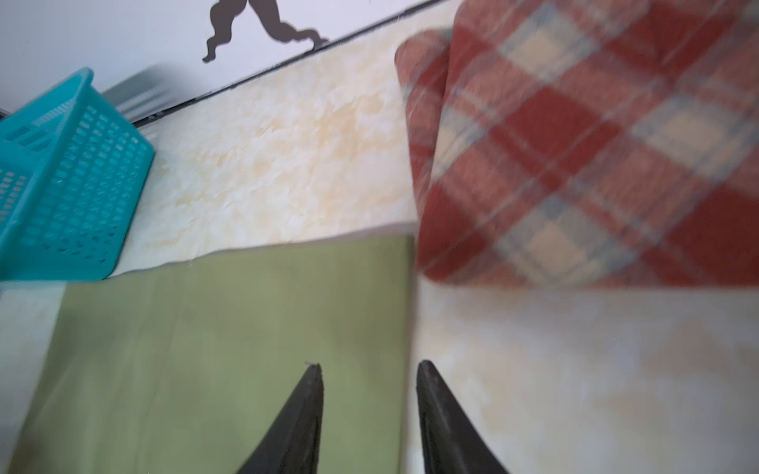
Q1. How far forward, along the gripper's axis, is the green cloth @ (183, 346) from the tips of the jaws? Reply in plain English.
A1. Estimated 12.1 centimetres.

Q2. Do I correct left or right to get aligned with the green cloth @ (183, 346)? Reply in plain English.
A2. Left for the green cloth @ (183, 346).

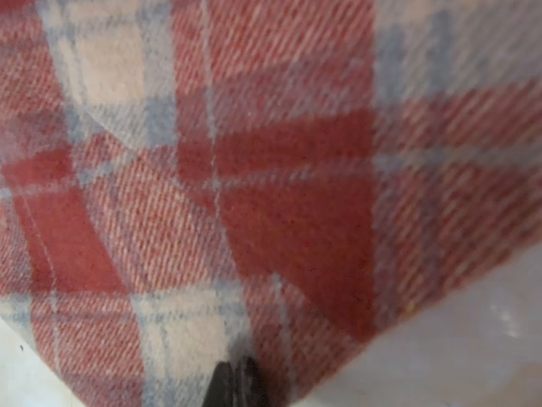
Q3. How far forward, along the gripper's axis, is the plaid cloth @ (213, 143) from the tips of the jaws? Reply in plain English.
A3. Estimated 2.1 centimetres.

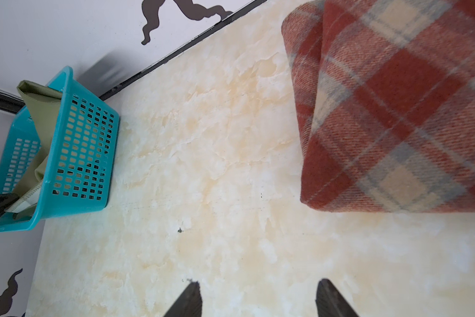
Q4. How far forward, along the gripper's axis, is the plaid @ (432, 78) from the tips of the jaws? Reply in plain English.
A4. Estimated 9.7 centimetres.

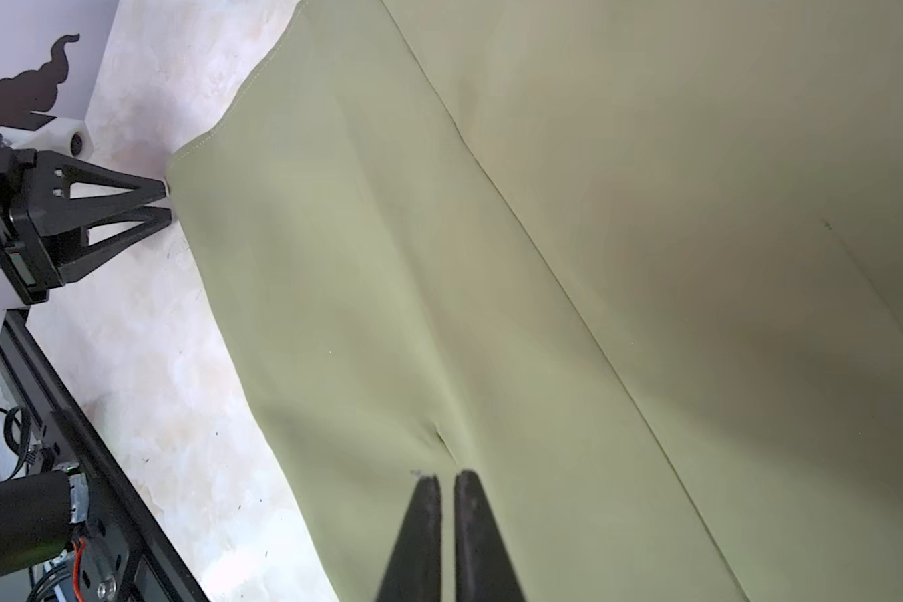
Q5. How far forward, along the gripper's axis, is the green cloth @ (638, 198) from the tips of the jaws? Reply in plain English.
A5. Estimated 10.9 centimetres.

